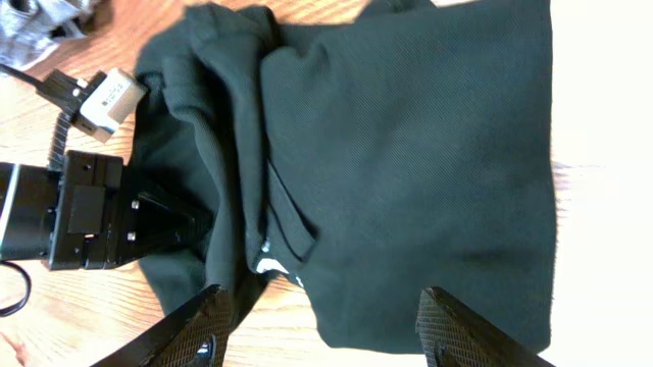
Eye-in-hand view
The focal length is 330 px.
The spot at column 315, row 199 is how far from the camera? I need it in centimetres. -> About 18.9cm
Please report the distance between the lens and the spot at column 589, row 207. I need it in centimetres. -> About 15.4cm
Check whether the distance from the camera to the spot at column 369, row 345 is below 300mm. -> Yes
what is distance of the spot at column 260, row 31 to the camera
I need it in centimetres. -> About 19.9cm
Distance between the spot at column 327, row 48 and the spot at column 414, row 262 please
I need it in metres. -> About 0.121m
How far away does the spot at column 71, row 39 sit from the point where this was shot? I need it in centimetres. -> About 35.2cm
